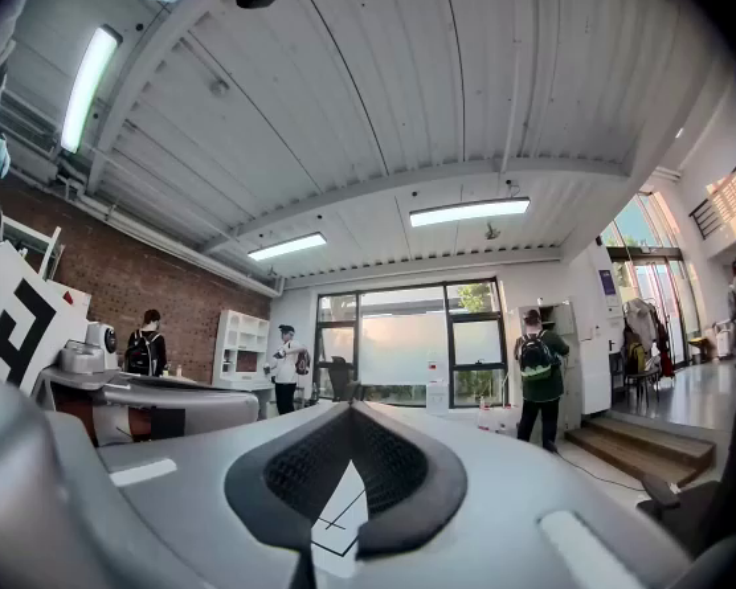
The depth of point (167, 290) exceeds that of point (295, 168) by 1.6 ft.
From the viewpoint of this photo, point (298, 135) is 4.5 ft away.
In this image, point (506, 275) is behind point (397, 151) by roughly 4.9 ft.
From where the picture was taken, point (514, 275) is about 10.0 ft away.
